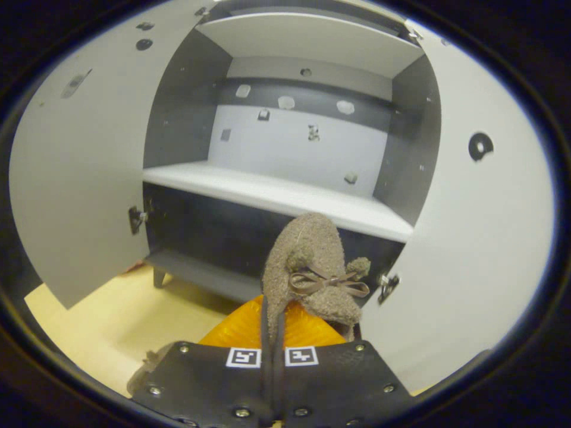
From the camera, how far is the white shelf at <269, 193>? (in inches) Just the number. 11.4
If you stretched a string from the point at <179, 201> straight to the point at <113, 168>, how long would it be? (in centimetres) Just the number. 21.8
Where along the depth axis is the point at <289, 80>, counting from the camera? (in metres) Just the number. 0.406
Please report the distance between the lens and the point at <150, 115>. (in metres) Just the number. 0.228
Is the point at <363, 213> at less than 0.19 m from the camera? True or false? false
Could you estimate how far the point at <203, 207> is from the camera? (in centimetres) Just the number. 49.9
